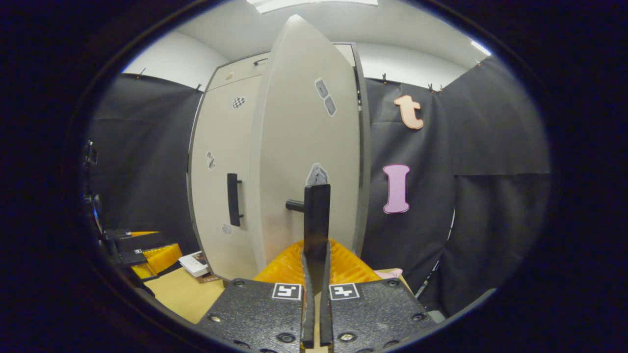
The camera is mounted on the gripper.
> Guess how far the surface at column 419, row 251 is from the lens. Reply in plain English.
Around 80 cm.
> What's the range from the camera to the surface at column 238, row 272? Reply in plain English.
Depth: 41 cm.
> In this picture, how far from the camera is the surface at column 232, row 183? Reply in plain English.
That's 34 cm.
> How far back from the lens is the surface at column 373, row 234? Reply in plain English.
Depth: 87 cm.
